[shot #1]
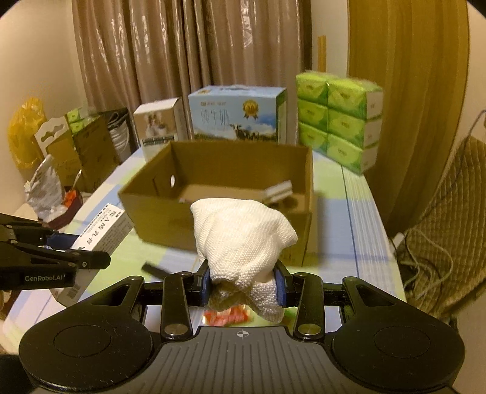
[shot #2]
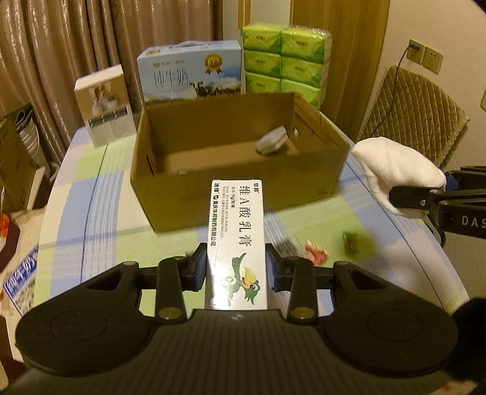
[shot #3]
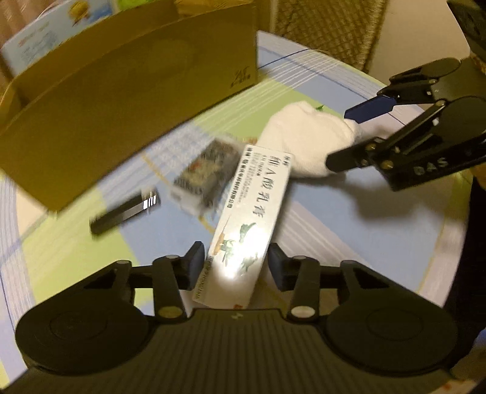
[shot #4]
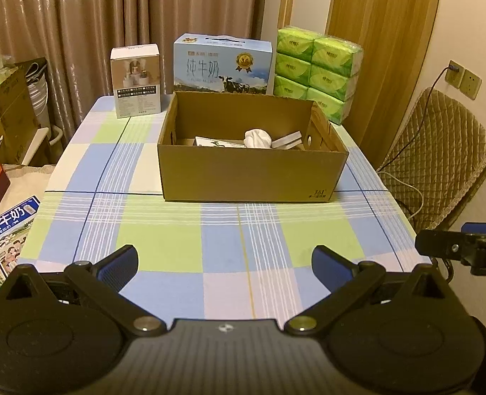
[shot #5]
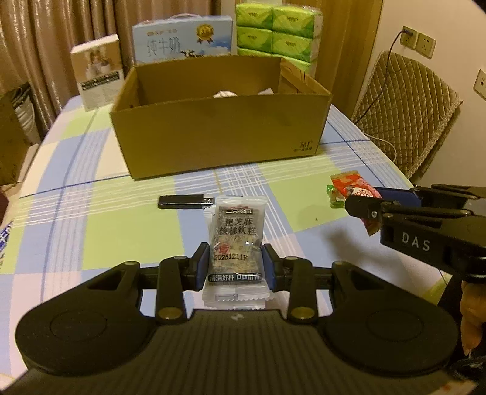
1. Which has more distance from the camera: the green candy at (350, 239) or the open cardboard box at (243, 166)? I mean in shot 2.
green candy
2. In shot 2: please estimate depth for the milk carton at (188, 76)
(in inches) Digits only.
20.6
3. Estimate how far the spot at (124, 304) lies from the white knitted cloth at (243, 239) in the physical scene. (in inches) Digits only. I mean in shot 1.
2.9
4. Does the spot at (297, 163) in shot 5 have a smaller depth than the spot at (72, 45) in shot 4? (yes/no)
Yes
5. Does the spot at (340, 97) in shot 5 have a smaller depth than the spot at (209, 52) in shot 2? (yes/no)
No
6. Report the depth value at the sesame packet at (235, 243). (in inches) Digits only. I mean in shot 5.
5.7
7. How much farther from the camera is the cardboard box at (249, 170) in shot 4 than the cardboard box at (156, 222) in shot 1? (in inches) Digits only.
2.6
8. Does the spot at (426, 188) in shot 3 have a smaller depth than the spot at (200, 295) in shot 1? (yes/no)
No
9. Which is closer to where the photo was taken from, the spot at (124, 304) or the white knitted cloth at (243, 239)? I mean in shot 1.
spot at (124, 304)
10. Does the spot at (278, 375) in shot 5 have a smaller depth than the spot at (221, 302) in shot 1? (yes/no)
Yes
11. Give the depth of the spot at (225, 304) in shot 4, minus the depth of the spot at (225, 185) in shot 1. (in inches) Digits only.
-8.0
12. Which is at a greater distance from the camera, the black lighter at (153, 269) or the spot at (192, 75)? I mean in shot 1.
spot at (192, 75)
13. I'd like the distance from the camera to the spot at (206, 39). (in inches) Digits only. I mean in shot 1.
45.4
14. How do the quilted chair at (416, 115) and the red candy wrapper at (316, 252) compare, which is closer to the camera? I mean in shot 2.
red candy wrapper
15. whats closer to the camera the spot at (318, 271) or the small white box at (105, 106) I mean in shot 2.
spot at (318, 271)
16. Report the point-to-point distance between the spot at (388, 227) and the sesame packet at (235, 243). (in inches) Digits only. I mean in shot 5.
3.8
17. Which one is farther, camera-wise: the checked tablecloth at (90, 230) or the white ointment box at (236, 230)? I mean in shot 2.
checked tablecloth
